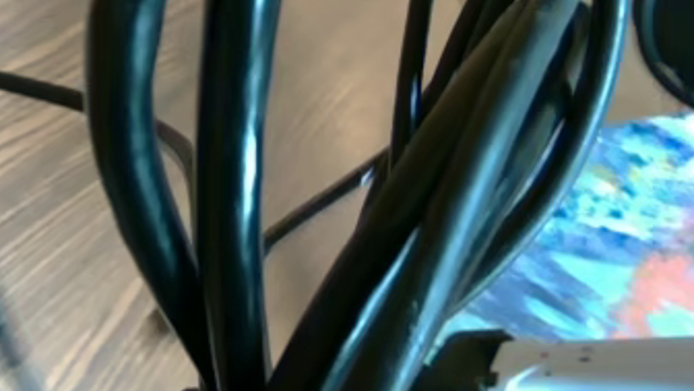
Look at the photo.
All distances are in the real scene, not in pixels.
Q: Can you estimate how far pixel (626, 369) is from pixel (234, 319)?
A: 0.446 m
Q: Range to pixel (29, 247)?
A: 0.380 m
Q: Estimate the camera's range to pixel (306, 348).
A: 0.082 m
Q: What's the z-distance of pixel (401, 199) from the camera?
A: 0.084 m
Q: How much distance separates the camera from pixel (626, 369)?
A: 0.471 m
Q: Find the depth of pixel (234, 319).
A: 0.083 m
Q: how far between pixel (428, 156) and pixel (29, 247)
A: 0.357 m
